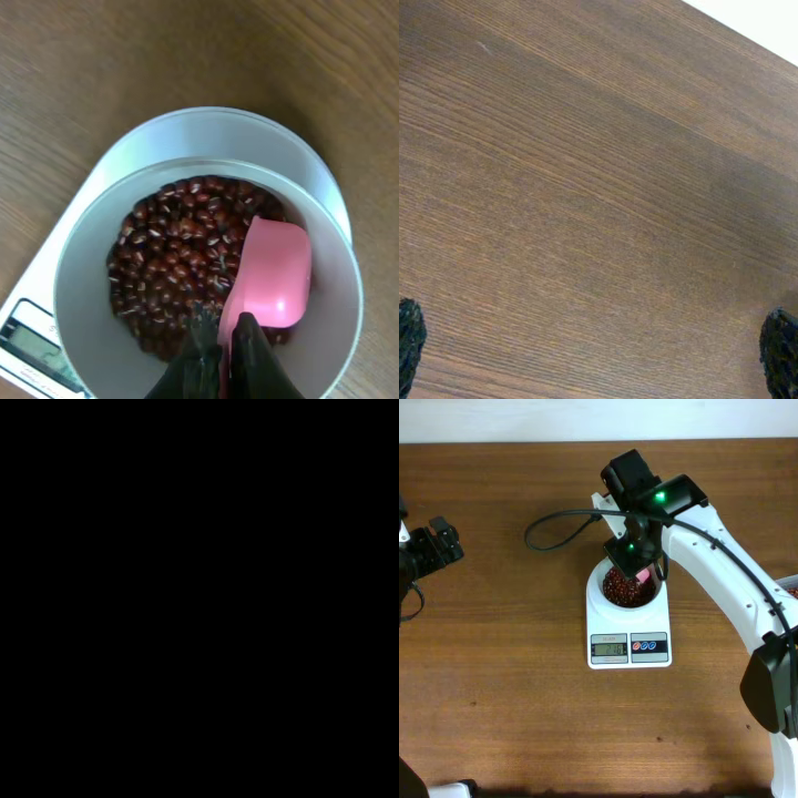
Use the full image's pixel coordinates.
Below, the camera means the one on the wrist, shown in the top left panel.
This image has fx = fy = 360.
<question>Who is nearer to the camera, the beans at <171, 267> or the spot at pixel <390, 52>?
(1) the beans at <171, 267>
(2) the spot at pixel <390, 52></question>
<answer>(1) the beans at <171, 267></answer>
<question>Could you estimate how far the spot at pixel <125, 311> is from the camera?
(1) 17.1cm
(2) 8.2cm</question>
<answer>(1) 17.1cm</answer>
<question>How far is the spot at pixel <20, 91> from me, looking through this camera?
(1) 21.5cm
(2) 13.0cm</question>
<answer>(1) 21.5cm</answer>
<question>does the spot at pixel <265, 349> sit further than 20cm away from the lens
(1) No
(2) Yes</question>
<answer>(1) No</answer>
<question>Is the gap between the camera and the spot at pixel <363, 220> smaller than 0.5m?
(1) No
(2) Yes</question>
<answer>(2) Yes</answer>
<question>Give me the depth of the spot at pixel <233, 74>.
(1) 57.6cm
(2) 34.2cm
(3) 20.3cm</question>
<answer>(3) 20.3cm</answer>
